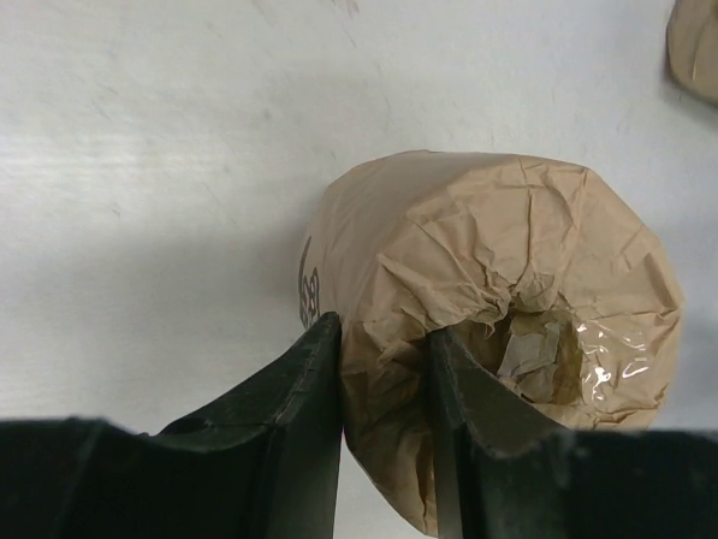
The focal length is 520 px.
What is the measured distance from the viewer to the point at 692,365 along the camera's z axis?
0.382 metres

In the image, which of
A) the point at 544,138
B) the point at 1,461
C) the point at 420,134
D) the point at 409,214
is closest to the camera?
the point at 1,461

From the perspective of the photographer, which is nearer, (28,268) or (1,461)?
(1,461)

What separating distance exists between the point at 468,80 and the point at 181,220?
17.6 centimetres

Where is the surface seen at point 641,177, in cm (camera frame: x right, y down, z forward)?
(19.9, -6.5, 34.8)

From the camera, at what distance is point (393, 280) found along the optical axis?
0.121 metres

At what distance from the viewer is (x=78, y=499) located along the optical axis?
0.034m

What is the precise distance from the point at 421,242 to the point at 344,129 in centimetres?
17.0

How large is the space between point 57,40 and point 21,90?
26 mm

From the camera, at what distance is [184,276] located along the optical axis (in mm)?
257

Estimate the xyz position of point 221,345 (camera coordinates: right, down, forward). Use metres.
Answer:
(-0.067, 0.038, 0.265)

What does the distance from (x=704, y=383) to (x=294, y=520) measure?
425mm

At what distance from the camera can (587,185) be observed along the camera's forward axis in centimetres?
13.0

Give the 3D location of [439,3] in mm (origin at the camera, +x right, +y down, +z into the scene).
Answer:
(46, -149, 287)

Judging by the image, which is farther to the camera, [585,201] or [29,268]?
[29,268]

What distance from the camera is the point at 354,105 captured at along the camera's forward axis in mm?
276

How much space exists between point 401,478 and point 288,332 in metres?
0.157

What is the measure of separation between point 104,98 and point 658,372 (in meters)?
0.244

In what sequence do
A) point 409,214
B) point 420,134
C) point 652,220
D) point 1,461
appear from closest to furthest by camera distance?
point 1,461 < point 409,214 < point 420,134 < point 652,220

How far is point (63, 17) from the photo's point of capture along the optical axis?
9.10 inches

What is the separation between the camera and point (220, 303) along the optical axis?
26.3cm

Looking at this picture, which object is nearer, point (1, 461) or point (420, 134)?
point (1, 461)

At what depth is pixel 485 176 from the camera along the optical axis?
0.124 metres
